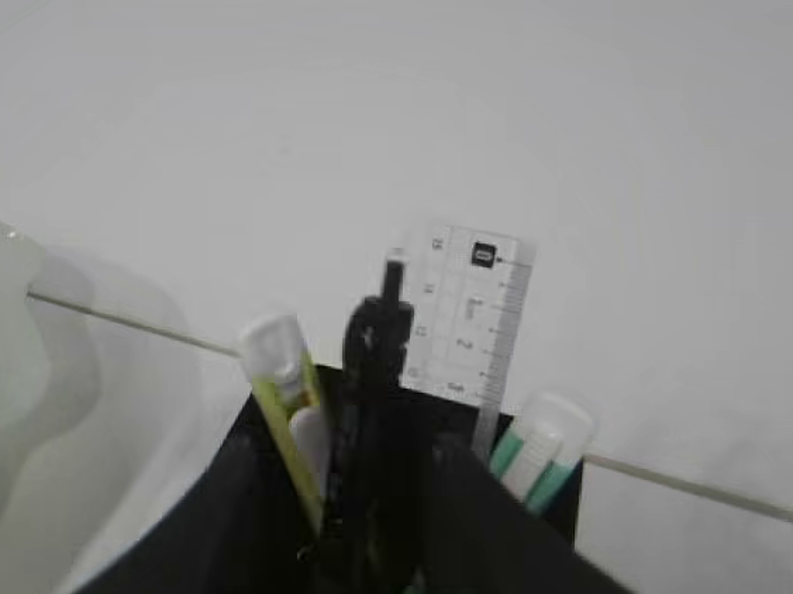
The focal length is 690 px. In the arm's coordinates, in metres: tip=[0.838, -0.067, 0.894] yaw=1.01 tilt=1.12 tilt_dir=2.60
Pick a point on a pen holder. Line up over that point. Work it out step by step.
Pen holder: pixel (313, 562)
Going straight down, the gripper lands at: (346, 556)
Gap right in the picture ≈ -0.008 m
Gap up in the picture ≈ 0.001 m
Picture right, in the arm's axes = (cos(yaw), sin(yaw)) = (cos(1.01), sin(1.01)) = (0.532, 0.847)
Picture up, in the arm's axes = (-sin(yaw), cos(yaw)) = (-0.847, 0.532)
Move = gap right × picture right + gap up × picture up = -0.008 × (0.532, 0.847) + 0.001 × (-0.847, 0.532) = (-0.005, -0.006) m
Target = tip + move = (0.838, -0.067) + (-0.005, -0.006) = (0.833, -0.073) m
Distance to move = √((-0.005)² + (-0.006)²) = 0.008 m
Lined up before the move (within 0.02 m)? 0.008 < 0.02, so yes
